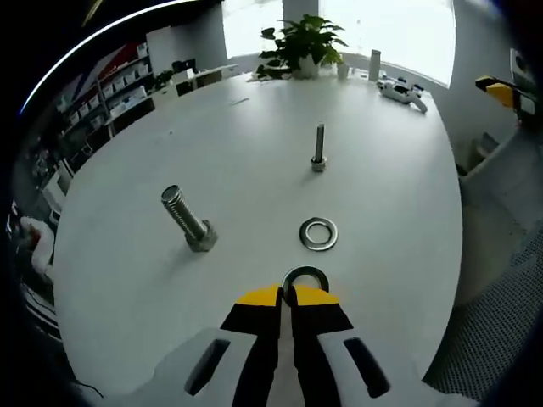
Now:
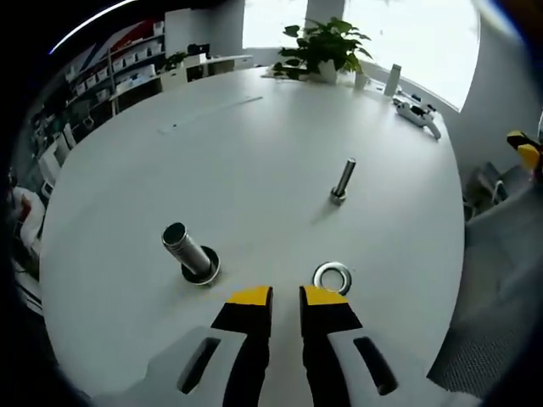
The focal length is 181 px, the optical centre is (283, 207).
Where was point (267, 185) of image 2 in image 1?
[255, 165]
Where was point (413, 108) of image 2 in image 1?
[396, 88]
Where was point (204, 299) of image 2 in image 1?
[201, 263]
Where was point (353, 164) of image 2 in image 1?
[322, 128]
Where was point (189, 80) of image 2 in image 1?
[180, 94]
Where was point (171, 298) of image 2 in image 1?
[172, 267]
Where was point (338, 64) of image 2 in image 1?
[317, 58]
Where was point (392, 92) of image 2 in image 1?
[375, 77]
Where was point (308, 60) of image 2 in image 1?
[288, 59]
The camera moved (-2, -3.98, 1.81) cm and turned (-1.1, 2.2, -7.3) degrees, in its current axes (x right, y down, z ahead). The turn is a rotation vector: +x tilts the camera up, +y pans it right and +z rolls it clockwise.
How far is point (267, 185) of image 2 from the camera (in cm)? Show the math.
Match in image 1: (255, 165)
Lens distortion: small
Corrected for the turn = (255, 165) rotated by (1.1, -2.2, 7.3) degrees = (254, 157)
Disparity in y = 157 - 185 = -28 px
Pixels from centre = 157 - 207 = -50 px
Depth = (focal length * move down - pixels from centre * move ahead) / disparity = (181 * (-3.98) - (-50) * 1.81) / (-28) = (-720.38 - (-90.5)) / (-28) = -629.88 / (-28) = 22.5 cm
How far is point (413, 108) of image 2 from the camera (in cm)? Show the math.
Match in image 1: (396, 88)
Lens distortion: too large to triangulate
Depth by eye: about 52.4 cm
